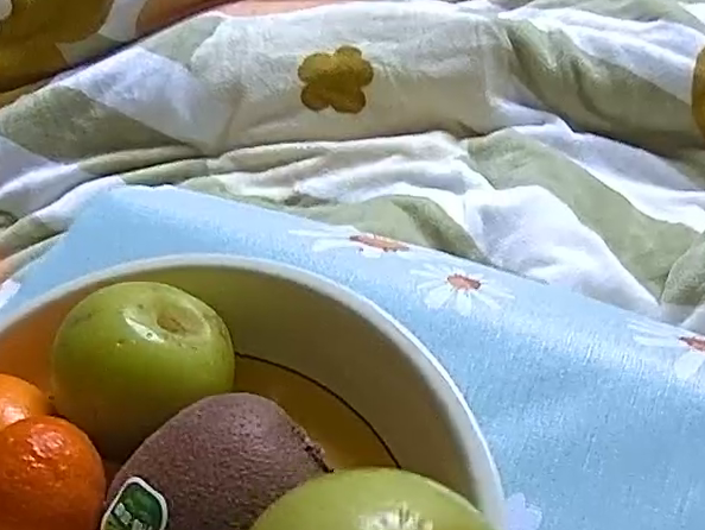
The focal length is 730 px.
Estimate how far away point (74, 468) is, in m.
0.160
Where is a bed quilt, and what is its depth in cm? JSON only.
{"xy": [474, 60], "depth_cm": 55.3}
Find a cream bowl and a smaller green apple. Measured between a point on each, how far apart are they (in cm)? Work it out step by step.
Cream bowl: at (462, 416), depth ≈ 17.3 cm
Smaller green apple: at (144, 353), depth ≈ 18.3 cm
Difference in the image plane ≈ 8.1 cm
Depth difference = 18.3 − 17.3 = 1.0 cm
Straight-line distance = √(difference in the image plane² + depth difference²) = √(8.1² + 1.0²) = 8.2 cm
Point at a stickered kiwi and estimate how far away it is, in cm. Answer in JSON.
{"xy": [207, 499], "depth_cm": 15.6}
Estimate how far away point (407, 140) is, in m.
0.558
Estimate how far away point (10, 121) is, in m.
0.634
